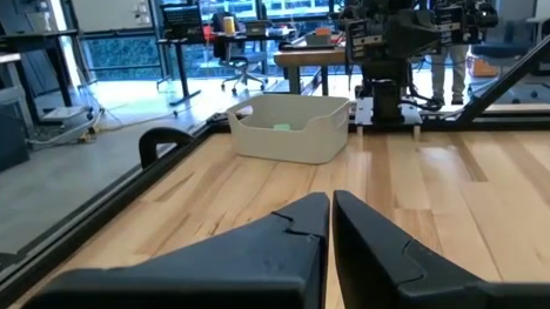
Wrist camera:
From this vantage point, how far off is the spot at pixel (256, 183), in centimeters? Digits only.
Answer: 56.9
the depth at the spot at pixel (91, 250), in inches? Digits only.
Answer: 17.3
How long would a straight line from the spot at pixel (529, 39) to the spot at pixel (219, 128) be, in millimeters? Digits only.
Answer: 3551
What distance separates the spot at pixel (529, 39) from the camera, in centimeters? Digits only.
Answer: 325.1
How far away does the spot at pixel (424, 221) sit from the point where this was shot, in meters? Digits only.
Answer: 0.434
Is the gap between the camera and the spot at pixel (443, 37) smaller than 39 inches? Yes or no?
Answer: yes
